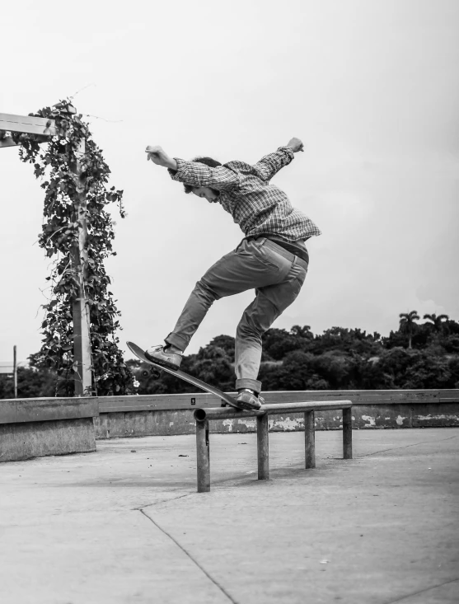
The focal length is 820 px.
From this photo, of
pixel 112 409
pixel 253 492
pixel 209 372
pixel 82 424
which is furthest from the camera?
pixel 209 372

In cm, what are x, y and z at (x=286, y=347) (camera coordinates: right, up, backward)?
(522, -416, -7506)

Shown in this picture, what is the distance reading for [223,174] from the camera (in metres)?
4.48

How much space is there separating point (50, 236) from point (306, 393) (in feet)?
13.9

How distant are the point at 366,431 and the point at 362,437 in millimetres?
1425

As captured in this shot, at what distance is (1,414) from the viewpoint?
21.1 ft

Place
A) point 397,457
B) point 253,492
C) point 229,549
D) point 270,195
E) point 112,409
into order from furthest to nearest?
point 112,409 → point 397,457 → point 270,195 → point 253,492 → point 229,549

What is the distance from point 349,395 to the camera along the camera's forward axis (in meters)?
11.3

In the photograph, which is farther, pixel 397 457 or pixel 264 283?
pixel 397 457

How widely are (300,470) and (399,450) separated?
1468mm

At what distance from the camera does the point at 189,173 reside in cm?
432

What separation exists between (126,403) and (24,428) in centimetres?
325

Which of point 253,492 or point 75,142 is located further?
point 75,142

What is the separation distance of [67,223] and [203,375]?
51158mm

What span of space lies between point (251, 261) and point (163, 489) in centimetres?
130

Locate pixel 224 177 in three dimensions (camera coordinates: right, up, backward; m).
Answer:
(-0.03, 0.68, -4.47)

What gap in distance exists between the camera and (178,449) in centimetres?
768

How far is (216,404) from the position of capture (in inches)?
432

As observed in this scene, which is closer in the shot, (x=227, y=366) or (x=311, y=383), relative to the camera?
(x=227, y=366)

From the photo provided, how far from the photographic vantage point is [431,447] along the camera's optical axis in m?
6.53

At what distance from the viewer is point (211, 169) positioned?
444 cm

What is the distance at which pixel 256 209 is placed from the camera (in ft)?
15.1

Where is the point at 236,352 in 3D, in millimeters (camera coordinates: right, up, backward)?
(44, -298, -4844)
